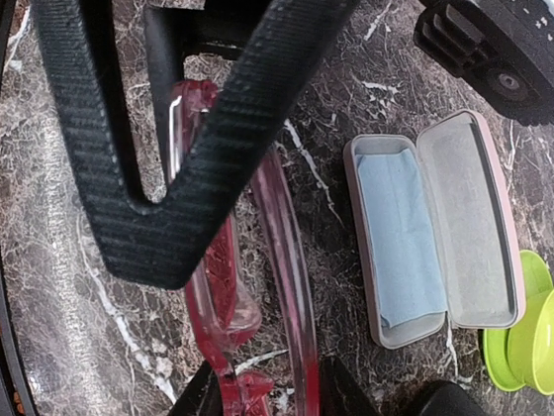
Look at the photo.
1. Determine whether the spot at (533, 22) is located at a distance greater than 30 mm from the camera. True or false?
true
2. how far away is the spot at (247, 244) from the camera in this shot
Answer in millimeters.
~224 mm
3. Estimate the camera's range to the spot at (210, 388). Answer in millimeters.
~75 mm
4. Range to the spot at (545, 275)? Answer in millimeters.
~302 mm
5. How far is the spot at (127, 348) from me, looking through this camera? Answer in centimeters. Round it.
~19 cm
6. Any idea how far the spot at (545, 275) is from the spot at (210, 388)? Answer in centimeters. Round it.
~40 cm
